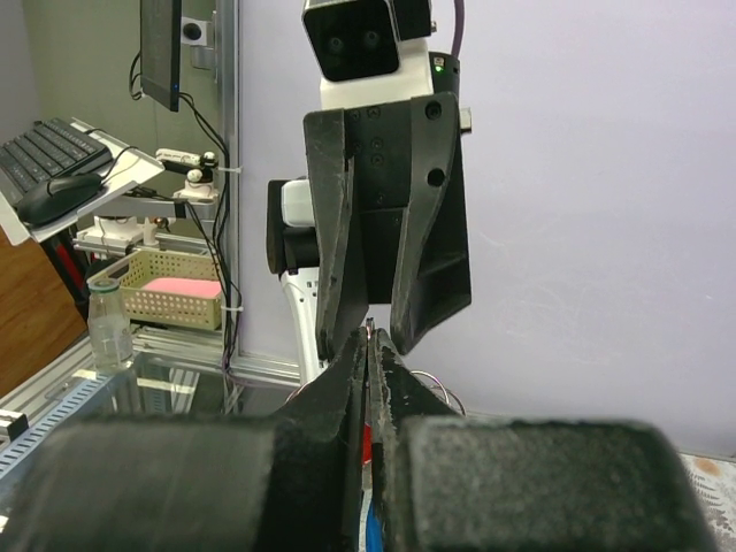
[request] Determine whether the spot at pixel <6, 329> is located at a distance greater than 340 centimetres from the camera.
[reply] no
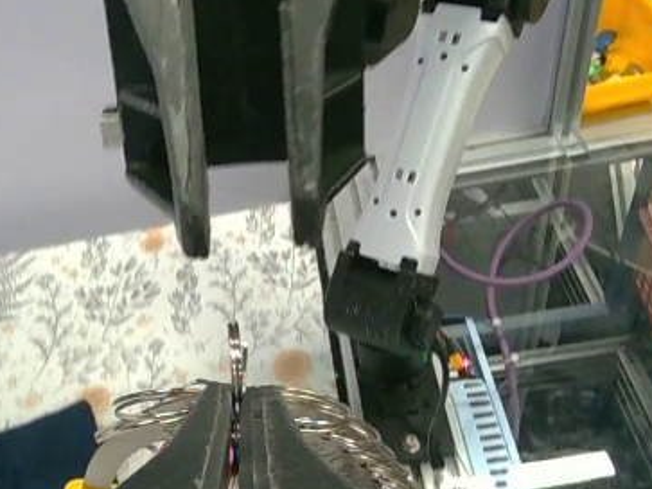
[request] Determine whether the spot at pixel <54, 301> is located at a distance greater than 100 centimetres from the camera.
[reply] no
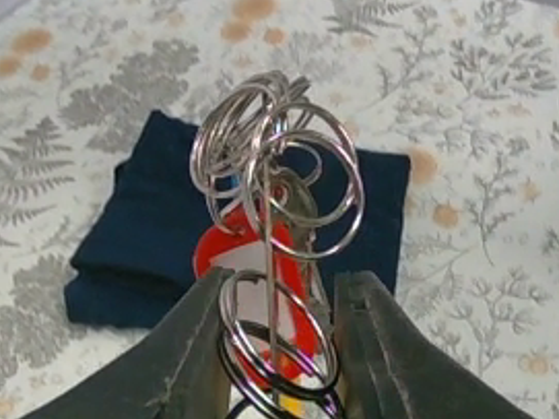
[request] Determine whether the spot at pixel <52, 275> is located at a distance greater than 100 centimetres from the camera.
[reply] no
